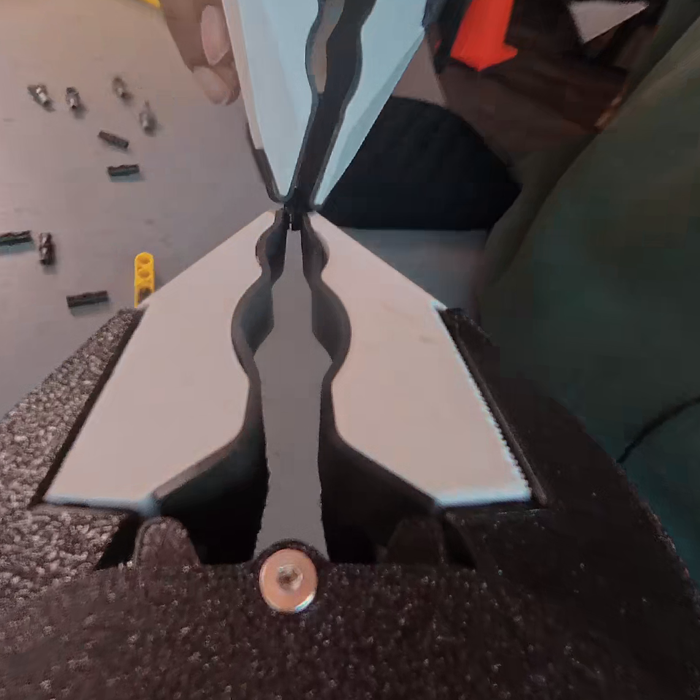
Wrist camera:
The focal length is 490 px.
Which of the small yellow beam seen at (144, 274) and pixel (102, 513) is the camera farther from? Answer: The small yellow beam seen at (144, 274)
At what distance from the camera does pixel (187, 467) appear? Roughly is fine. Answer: 7 cm
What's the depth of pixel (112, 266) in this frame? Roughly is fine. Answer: 21 cm
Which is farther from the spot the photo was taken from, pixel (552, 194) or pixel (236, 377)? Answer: Pixel (552, 194)
